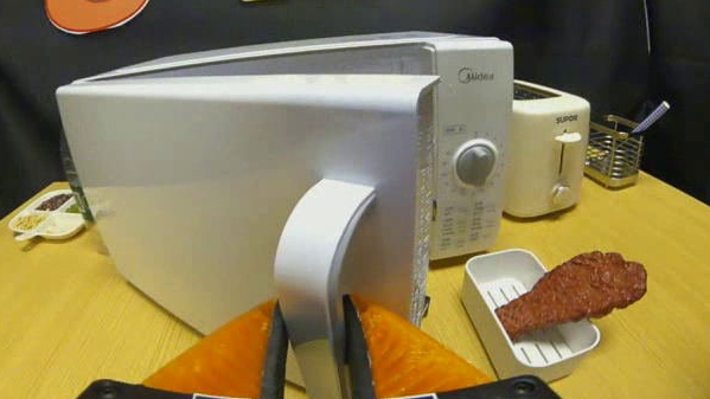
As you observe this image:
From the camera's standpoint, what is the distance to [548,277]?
0.896 feet

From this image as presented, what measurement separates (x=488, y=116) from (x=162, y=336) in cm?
36.4

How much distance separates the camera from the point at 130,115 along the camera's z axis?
7.12 inches

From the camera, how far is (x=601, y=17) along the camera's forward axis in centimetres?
70.6

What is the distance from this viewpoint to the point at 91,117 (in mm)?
216

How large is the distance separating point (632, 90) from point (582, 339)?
36.39 inches

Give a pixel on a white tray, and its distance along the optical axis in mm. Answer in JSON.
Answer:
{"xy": [503, 349], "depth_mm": 244}

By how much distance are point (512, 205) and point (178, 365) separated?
437mm

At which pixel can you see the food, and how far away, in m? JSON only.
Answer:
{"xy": [574, 288], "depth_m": 0.250}

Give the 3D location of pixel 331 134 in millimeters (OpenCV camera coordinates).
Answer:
(-8, -24, 122)

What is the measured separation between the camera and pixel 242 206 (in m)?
0.160

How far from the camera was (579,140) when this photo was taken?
0.382m

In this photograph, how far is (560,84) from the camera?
76.9 cm

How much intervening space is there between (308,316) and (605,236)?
1.395 ft

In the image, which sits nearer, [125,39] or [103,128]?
[103,128]

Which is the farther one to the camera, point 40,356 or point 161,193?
point 40,356

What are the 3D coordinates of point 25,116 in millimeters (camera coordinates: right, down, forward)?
(-707, -167, 570)

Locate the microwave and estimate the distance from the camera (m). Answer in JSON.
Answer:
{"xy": [396, 62], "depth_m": 0.283}

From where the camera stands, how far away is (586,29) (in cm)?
71.6

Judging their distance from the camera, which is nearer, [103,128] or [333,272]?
[333,272]
